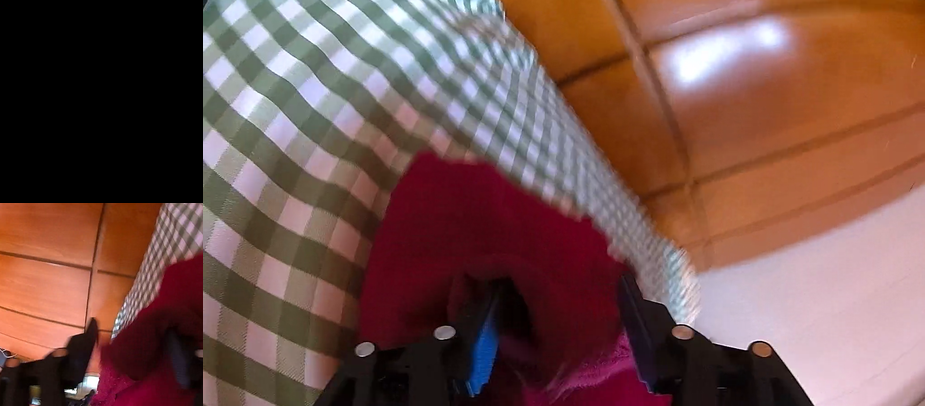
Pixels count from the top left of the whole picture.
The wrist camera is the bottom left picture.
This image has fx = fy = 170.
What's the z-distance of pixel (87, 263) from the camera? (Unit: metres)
0.541 m
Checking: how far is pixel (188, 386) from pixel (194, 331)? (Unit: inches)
1.6 in
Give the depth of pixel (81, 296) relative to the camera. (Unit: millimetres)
672 mm
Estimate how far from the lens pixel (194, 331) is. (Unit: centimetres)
9.2 cm
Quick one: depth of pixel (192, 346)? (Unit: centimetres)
8.2 cm
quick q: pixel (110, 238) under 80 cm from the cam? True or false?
true
